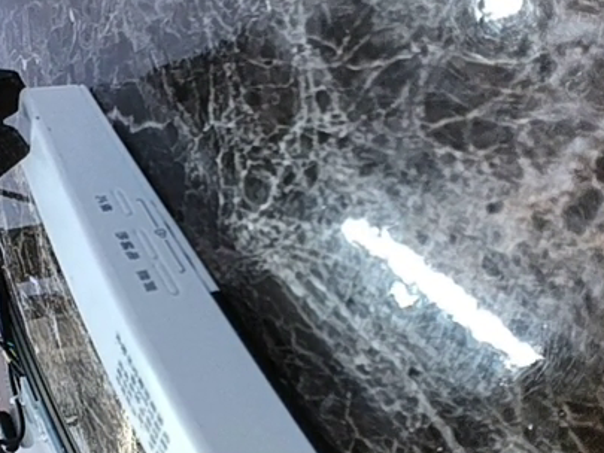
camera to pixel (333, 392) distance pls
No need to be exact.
~91 mm
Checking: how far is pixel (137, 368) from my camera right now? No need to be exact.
~96 mm
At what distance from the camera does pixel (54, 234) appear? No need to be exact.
~132 mm
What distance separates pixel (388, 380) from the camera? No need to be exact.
~81 mm
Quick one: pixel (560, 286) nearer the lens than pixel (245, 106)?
yes
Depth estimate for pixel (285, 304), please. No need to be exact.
~99 mm
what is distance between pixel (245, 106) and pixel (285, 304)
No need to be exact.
~40 mm
